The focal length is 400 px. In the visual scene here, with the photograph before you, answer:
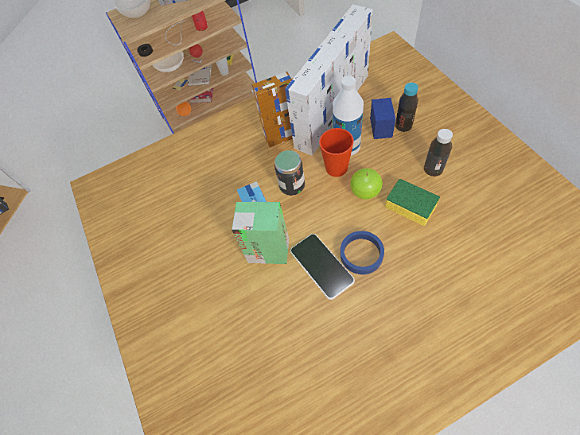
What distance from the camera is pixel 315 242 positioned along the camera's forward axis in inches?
34.75

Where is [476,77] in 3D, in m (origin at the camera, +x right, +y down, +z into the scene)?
(0.535, -0.401, 1.146)

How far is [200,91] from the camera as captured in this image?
7.007ft

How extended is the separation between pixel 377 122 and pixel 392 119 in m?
0.036

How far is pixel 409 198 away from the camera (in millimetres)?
876

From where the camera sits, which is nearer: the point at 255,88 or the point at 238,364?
the point at 238,364

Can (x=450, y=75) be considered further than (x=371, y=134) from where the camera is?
Yes

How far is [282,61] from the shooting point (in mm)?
2618

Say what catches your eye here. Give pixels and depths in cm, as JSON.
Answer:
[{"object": "bottle", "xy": [407, 107], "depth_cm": 94.7}, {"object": "phone", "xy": [322, 266], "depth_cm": 85.2}]

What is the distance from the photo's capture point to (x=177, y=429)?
0.733 metres

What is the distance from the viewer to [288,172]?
87.5cm

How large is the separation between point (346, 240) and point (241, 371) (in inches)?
13.43

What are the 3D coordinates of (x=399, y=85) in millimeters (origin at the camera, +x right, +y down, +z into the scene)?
(302, -364, 1100)

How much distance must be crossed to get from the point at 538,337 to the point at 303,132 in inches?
25.16

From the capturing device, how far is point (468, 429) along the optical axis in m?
1.496

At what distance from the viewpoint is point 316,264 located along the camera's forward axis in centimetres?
85.6

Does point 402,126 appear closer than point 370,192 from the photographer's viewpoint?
No

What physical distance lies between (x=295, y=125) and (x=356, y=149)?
0.163 metres
